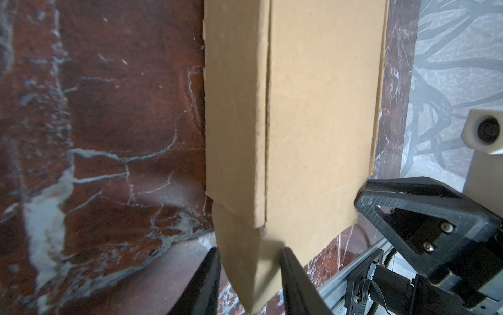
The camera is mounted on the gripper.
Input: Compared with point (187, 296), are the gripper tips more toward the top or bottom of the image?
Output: top
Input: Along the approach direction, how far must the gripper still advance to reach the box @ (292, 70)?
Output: 0.027 m
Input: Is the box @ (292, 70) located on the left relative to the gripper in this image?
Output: no
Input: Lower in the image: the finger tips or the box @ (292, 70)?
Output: the finger tips
